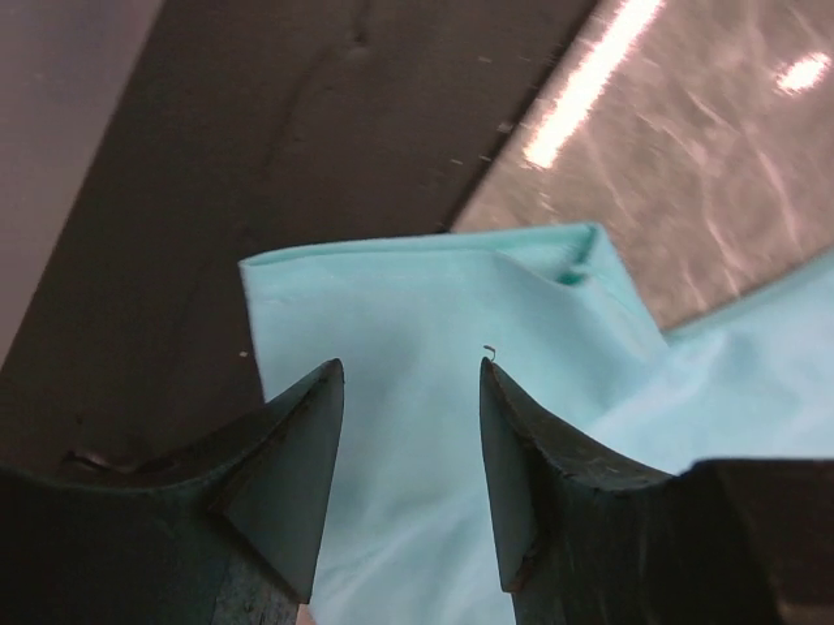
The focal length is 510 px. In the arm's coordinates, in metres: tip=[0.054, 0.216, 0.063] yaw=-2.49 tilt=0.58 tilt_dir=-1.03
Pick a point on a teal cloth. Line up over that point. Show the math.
Teal cloth: at (409, 309)
Spot straight below the gripper: (404, 315)
Gap right in the image ≈ 0.002 m
Gap up in the image ≈ 0.002 m
Image right, in the arm's axes = (cos(yaw), sin(yaw)) = (cos(-2.49), sin(-2.49)) = (-0.795, -0.606)
Image up, in the arm's axes = (-sin(yaw), cos(yaw)) = (0.606, -0.795)
Move = gap right * image right + gap up * image up = 0.002 * (-0.795, -0.606) + 0.002 * (0.606, -0.795) = (0.000, -0.003) m
Goal = tip + move = (0.054, 0.216) + (0.000, -0.003) = (0.054, 0.213) m
Length of the move = sqrt(0.000^2 + (-0.003)^2) = 0.003 m
Lined up before moving (within 0.02 m)? 0.003 < 0.02, so yes
